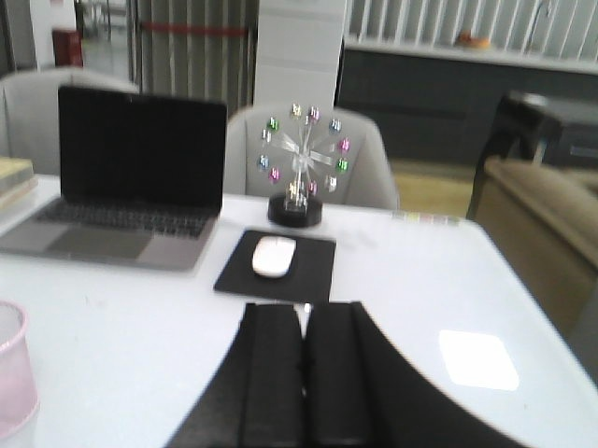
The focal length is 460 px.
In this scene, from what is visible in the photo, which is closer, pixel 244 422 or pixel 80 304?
pixel 244 422

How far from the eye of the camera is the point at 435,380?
0.54m

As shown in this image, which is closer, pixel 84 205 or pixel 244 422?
pixel 244 422

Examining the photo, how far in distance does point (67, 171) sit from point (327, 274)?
0.52 m

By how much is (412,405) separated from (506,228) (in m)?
1.60

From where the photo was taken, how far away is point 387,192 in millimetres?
1009

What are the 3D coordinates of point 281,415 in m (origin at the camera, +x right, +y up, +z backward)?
(-0.002, -0.034, -0.077)

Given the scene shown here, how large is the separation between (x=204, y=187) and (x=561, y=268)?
3.156 ft

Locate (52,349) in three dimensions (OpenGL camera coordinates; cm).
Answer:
(-27.2, -15.3, -52.0)

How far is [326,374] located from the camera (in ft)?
0.29

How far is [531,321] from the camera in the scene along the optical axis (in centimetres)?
65.7

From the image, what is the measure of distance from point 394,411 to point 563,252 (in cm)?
134.2

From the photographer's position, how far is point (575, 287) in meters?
1.16

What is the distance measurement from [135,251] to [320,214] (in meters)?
0.34

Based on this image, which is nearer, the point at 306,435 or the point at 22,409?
the point at 306,435

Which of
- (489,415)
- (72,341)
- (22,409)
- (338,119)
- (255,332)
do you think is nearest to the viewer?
(255,332)

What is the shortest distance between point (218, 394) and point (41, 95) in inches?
52.05

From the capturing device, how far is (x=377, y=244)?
2.709 ft

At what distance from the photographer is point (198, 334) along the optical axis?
1.851ft

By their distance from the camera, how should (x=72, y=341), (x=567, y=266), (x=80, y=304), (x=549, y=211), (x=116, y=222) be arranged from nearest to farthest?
1. (x=72, y=341)
2. (x=80, y=304)
3. (x=116, y=222)
4. (x=567, y=266)
5. (x=549, y=211)

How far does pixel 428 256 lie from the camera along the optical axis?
80.1 cm

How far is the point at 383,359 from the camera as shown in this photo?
0.09 m

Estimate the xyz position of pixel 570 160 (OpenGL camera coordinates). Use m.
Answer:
(1.026, 0.199, -1.737)
